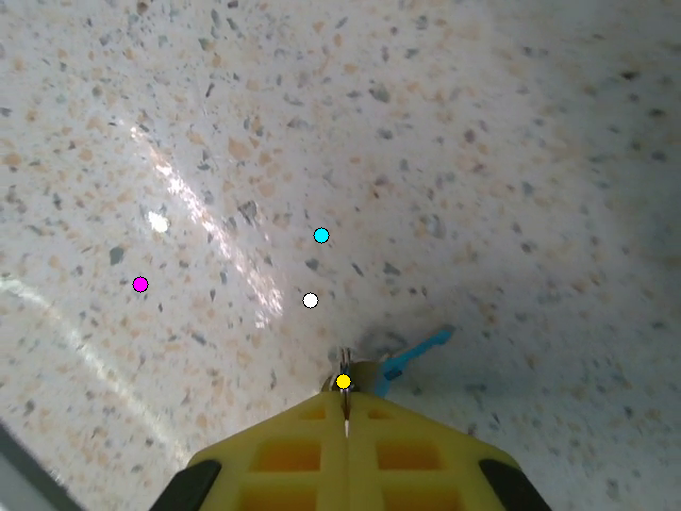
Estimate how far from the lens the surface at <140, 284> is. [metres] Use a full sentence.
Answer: In this image, the depth of the surface at <140, 284> is roughly 0.102 metres.
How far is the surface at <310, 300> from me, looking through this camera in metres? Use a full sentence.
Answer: Seen from the camera, the surface at <310, 300> lies at a depth of 0.099 metres.
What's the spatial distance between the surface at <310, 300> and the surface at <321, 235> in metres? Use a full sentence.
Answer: As the crow flies, the surface at <310, 300> to the surface at <321, 235> is 0.016 metres.
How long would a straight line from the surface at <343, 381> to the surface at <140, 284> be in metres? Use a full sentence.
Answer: The straight-line distance between the surface at <343, 381> and the surface at <140, 284> is 0.055 metres.
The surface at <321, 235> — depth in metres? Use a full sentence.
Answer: The depth of the surface at <321, 235> is 0.095 metres.
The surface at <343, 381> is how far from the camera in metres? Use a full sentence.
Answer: Along the camera's viewing axis, the surface at <343, 381> is 0.093 metres out.
